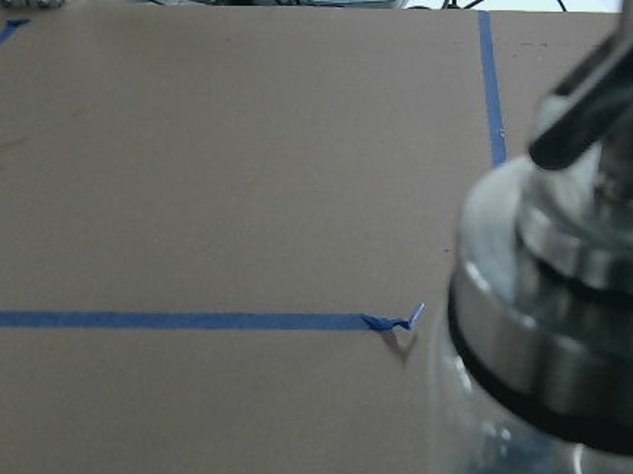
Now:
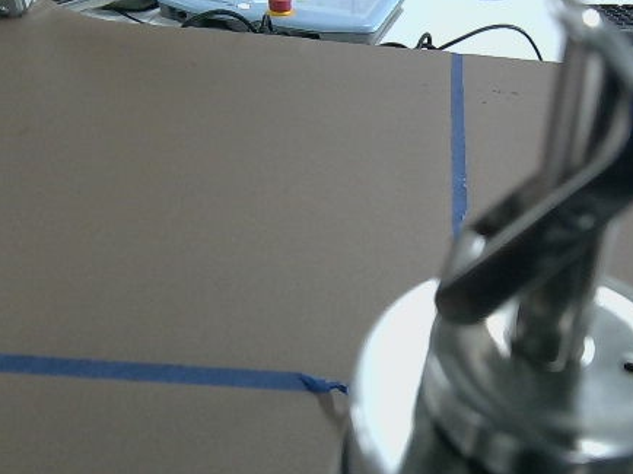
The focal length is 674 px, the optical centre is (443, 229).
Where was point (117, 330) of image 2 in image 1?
[188, 285]
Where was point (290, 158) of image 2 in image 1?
[331, 120]
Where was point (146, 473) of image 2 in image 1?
[231, 408]
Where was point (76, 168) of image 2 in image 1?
[131, 143]
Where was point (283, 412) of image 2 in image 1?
[351, 349]
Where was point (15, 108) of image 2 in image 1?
[66, 92]
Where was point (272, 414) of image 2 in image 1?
[340, 352]
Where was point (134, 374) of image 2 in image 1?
[209, 323]
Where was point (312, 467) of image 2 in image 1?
[383, 396]
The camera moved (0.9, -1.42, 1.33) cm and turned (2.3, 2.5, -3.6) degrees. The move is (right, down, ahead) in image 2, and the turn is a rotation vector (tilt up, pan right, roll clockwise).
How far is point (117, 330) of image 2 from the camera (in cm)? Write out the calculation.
Same point in image 1: (188, 285)
Lens distortion: small
Corrected for the turn = (188, 285) rotated by (-2.3, -2.5, 3.6) degrees = (149, 296)
Shift in y = 296 - 330 = -34 px
Pixels from centre = 296 - 229 = 67 px
Depth = (focal length × move down - pixels from centre × move ahead) / shift = (674 × (-1.42) - 67 × 1.33) / (-34) = (-957.08 - 89.11) / (-34) = -1046.19 / (-34) = 30.8 cm
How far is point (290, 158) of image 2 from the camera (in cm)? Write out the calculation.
Same point in image 1: (331, 120)
Lens distortion: small
Corrected for the turn = (331, 120) rotated by (-2.3, -2.5, 3.6) degrees = (308, 139)
Shift in y = 139 - 158 = -19 px
Pixels from centre = 139 - 229 = -90 px
Depth = (focal length × move down - pixels from centre × move ahead) / shift = (674 × (-1.42) - (-90) × 1.33) / (-19) = (-957.08 - (-119.7)) / (-19) = -837.38 / (-19) = 44.1 cm
